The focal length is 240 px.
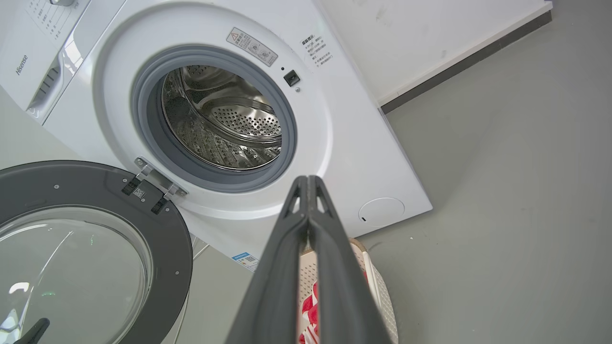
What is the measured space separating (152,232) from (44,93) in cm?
35.3

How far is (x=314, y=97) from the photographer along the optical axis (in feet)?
1.419

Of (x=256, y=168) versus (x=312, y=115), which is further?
(x=256, y=168)

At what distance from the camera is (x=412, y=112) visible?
93.8 cm

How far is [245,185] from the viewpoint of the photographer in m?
0.589

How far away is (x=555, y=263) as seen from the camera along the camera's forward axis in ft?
1.316

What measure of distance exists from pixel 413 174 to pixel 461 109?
458mm

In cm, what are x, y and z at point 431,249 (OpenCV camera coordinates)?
(30.6, 18.7, 55.7)

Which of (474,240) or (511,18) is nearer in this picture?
(474,240)

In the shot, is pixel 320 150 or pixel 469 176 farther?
pixel 469 176

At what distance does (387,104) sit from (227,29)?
0.799 m

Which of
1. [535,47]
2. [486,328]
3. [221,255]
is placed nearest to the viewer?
[486,328]

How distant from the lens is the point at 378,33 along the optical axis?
0.854 m

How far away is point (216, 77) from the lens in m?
0.788

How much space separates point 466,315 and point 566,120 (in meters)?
0.532

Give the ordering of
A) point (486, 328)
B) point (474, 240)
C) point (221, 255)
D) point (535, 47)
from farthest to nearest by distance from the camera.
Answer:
point (221, 255)
point (535, 47)
point (474, 240)
point (486, 328)

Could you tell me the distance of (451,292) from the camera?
47.5cm

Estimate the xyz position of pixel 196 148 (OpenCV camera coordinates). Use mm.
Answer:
(-302, -62, 671)

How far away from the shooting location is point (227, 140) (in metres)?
0.888

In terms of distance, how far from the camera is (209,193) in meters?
0.611

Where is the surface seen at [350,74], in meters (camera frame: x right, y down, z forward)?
(0.078, -0.158, 0.388)

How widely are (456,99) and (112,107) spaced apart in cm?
101.1

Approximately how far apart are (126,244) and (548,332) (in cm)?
78.9
